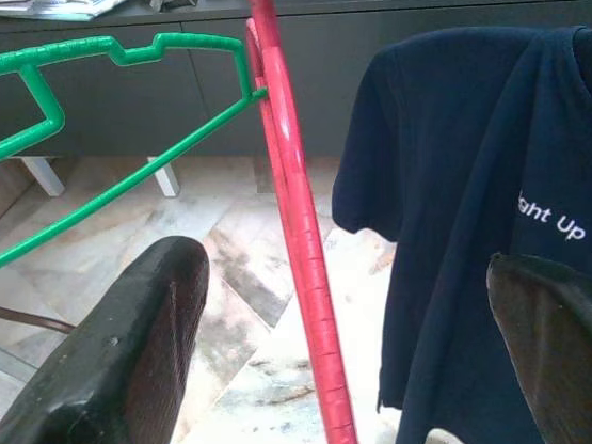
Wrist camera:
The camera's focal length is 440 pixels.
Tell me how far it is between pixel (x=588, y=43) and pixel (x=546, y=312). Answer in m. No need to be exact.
0.21 meters

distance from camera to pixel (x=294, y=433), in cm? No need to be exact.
80 centimeters

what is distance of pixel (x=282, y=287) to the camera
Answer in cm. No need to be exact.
103 centimeters

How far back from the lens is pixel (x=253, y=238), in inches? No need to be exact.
46 inches

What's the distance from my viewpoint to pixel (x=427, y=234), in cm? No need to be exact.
39 centimeters

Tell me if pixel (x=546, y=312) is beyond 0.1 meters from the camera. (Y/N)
N

